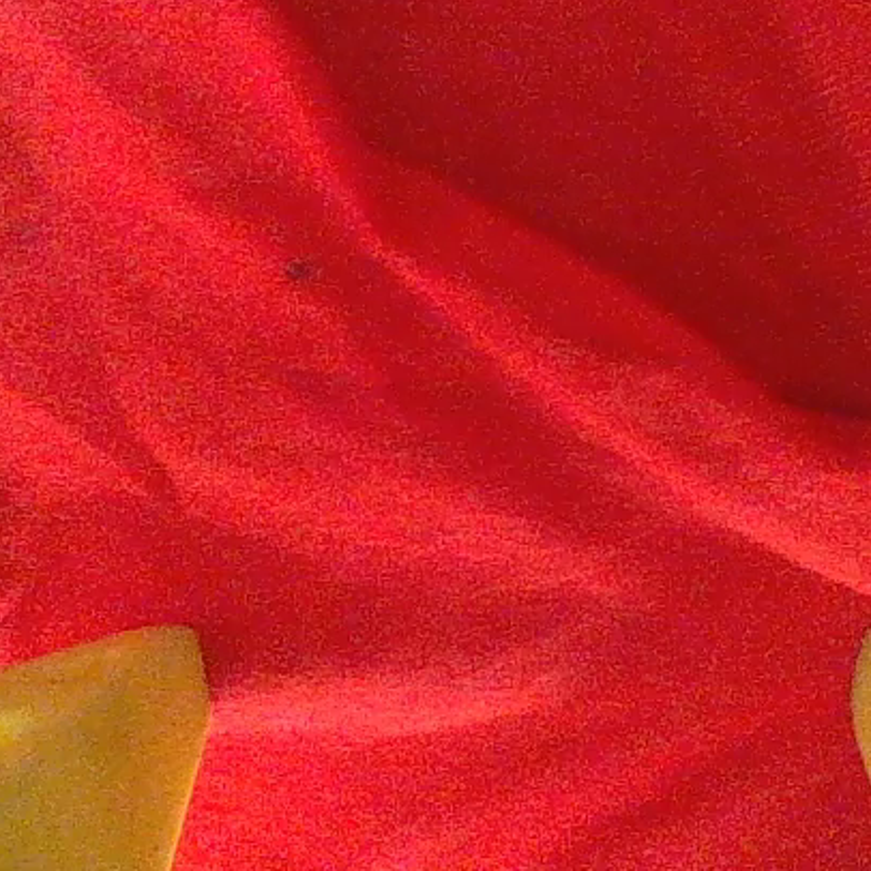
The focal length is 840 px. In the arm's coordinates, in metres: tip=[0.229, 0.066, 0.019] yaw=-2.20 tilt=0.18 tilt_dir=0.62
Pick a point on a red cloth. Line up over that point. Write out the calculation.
Red cloth: pixel (530, 290)
Going straight down, the gripper lands at: (531, 664)
Offset right in the picture ≈ 0.000 m
Offset up in the picture ≈ 0.043 m
Picture right, in the arm's axes = (cos(yaw), sin(yaw)) = (cos(-2.20), sin(-2.20)) = (-0.589, -0.808)
Picture up, in the arm's axes = (-sin(yaw), cos(yaw)) = (0.808, -0.589)
Move = offset right · picture right + offset up · picture up = 0.000 · (-0.589, -0.808) + 0.043 · (0.808, -0.589) = (0.035, -0.025) m
New position = tip + move = (0.229, 0.066) + (0.035, -0.025) = (0.264, 0.041) m
Length of the move = √(0.035² + (-0.025)²) = 0.043 m
Lined up already (within 0.02 m)? 0.043 ≥ 0.02, so no
